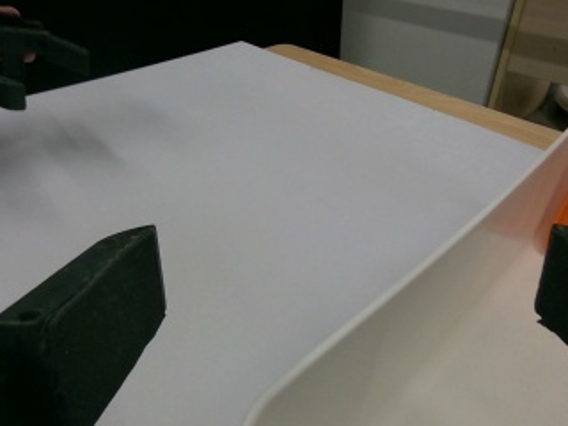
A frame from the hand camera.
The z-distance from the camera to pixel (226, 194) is 34.0cm.
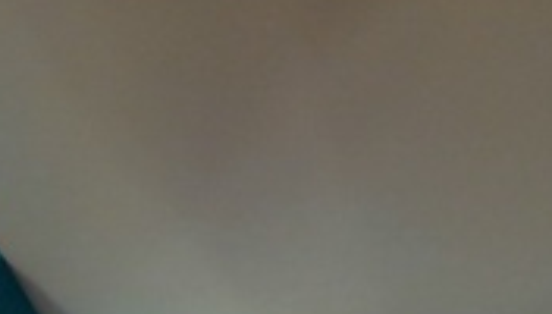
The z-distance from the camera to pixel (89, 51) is 4.5cm.
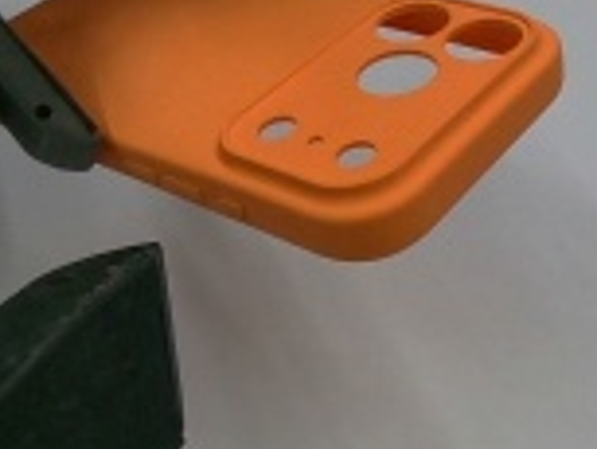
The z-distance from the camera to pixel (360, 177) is 15.0cm.
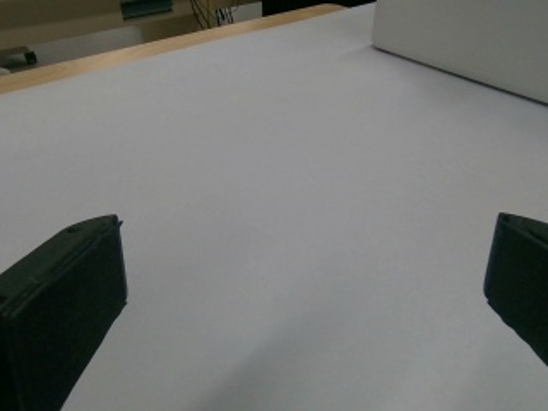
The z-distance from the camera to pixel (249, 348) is 15.8cm.
